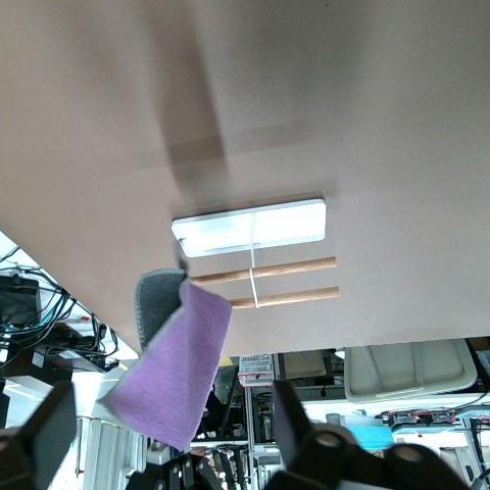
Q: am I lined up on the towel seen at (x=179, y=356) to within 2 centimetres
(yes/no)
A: No
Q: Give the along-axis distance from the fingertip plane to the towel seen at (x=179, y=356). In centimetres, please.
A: Still 14.0 centimetres.
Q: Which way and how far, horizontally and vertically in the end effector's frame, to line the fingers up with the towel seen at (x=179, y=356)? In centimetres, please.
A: Move the gripper 0.5 centimetres to the left and 4.3 centimetres down.
